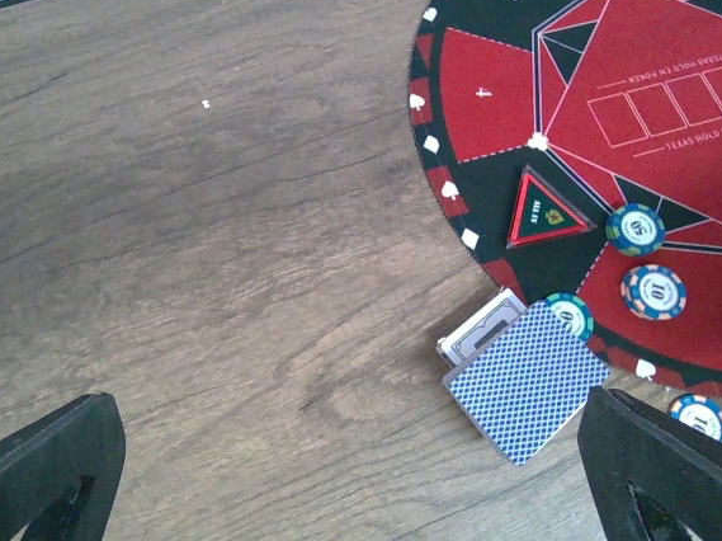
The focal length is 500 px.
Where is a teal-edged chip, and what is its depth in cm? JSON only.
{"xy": [570, 309], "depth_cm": 35.7}
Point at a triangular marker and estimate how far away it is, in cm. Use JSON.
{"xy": [544, 216], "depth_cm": 37.9}
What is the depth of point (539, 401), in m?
0.30
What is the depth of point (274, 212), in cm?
38.3
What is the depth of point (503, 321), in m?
0.34
